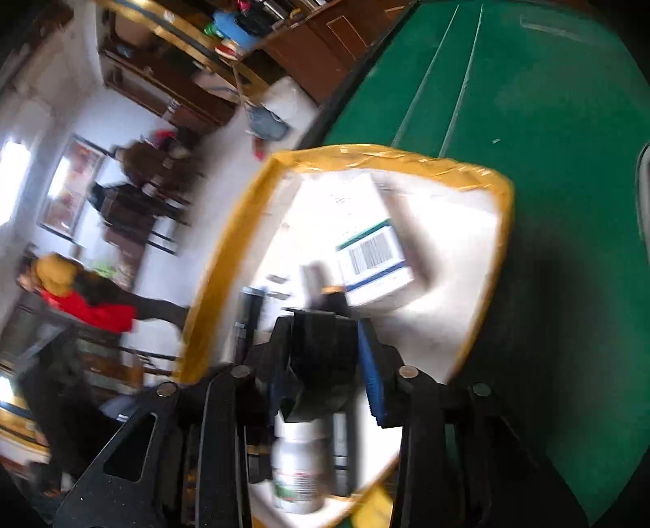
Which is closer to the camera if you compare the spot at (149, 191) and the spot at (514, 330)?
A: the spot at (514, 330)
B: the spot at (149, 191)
A
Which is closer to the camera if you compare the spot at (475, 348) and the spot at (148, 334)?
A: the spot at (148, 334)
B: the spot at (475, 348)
B
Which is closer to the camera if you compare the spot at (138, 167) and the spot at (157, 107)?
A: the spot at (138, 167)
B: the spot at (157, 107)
A
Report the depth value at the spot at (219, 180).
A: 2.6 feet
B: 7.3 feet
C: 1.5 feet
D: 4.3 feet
B
